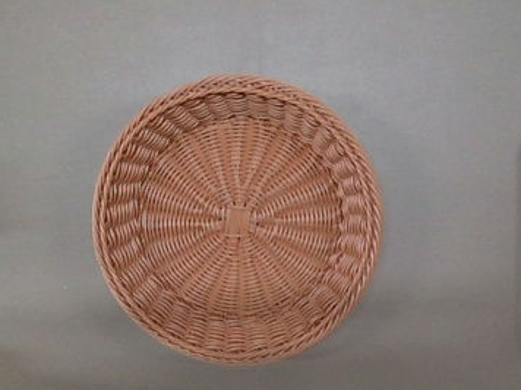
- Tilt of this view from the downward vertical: 3°
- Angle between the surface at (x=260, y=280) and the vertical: 85°
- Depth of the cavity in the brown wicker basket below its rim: 0.04 m
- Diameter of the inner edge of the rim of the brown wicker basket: 0.28 m
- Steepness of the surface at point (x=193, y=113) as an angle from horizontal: 57°
